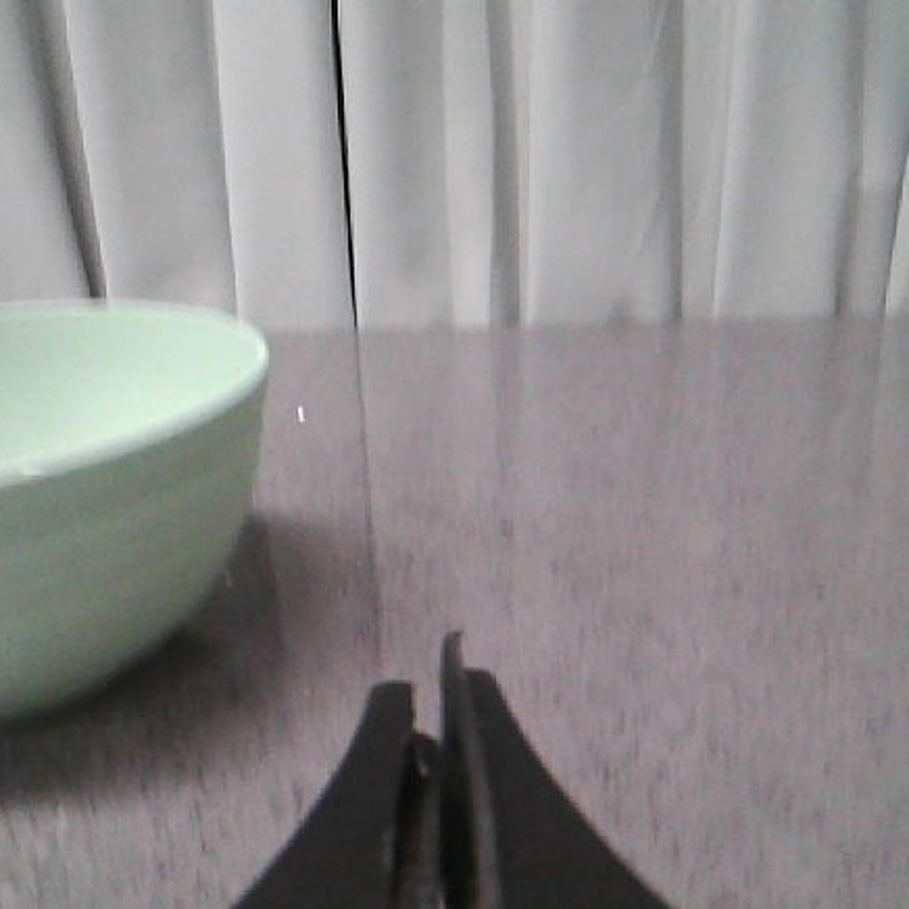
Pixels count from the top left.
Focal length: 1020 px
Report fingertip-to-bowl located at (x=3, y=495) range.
16.1 centimeters.

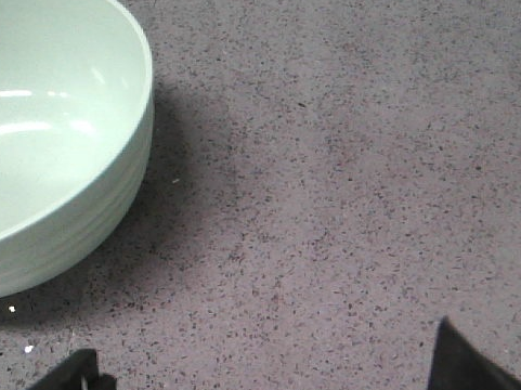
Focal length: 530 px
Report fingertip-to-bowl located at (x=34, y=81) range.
29.6 centimeters.

